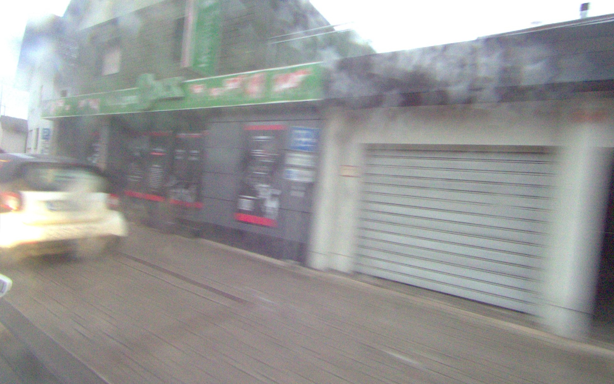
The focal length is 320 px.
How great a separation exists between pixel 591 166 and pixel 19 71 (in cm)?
3397

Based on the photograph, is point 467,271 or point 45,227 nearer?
point 45,227

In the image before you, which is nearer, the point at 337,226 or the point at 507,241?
the point at 507,241

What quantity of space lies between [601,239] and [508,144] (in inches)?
270

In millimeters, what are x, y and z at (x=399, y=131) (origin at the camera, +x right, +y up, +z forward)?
(1584, 1148, 5464)

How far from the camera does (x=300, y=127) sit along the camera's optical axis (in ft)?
18.7

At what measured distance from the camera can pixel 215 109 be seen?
7.15 m

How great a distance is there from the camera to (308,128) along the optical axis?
18.7ft

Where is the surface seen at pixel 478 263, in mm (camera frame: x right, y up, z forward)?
(2703, -969, 5022)

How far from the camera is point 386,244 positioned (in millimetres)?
5808

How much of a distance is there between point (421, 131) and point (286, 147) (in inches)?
93.3

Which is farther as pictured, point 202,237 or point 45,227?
point 202,237

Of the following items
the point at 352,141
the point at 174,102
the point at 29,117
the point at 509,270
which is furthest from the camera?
the point at 29,117

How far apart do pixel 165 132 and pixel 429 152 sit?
301 inches

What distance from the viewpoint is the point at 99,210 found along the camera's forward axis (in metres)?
4.97

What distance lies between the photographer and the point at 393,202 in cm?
575

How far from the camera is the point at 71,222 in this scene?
15.4 ft

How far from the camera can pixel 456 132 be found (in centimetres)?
501

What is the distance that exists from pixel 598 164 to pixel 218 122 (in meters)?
6.77

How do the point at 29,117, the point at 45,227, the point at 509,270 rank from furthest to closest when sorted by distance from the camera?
the point at 29,117 > the point at 509,270 > the point at 45,227

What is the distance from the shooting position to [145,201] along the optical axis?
9848mm

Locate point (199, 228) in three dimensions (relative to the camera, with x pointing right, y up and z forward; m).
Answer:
(-2.59, -0.63, 7.51)

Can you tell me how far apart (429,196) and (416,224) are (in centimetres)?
52
